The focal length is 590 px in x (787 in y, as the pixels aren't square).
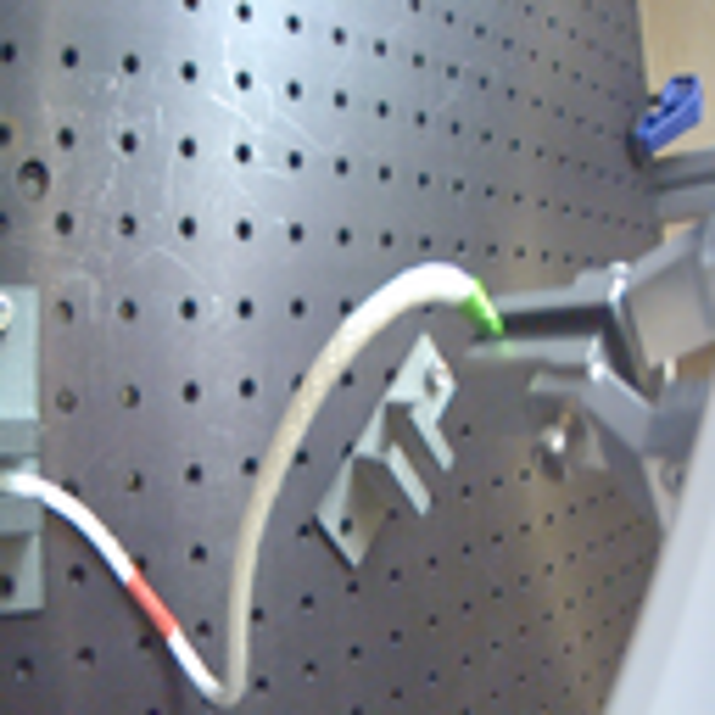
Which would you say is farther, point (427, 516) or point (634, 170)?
point (634, 170)

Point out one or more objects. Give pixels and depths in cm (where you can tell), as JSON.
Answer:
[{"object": "fixture", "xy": [393, 455], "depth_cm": 24.5}, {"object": "cable", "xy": [321, 371]}]

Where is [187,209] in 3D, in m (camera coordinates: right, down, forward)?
(-0.069, -0.045, 0.221)

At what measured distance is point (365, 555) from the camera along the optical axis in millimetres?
271

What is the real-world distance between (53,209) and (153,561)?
107 millimetres

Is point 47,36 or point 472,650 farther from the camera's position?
point 472,650

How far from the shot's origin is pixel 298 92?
0.839ft

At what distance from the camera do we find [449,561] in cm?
30.2

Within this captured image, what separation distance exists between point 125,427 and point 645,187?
1.334 ft

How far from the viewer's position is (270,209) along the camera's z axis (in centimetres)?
24.3

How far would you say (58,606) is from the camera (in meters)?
0.19

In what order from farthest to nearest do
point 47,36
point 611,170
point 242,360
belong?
point 611,170 → point 242,360 → point 47,36

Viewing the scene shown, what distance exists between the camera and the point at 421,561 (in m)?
0.29

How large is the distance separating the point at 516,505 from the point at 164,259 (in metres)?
0.22

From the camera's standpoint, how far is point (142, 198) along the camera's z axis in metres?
0.21

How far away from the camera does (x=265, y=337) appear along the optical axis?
0.24 m

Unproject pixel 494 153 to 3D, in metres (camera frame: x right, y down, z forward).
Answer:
(0.075, -0.090, 0.323)

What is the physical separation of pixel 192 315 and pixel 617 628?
1.186ft
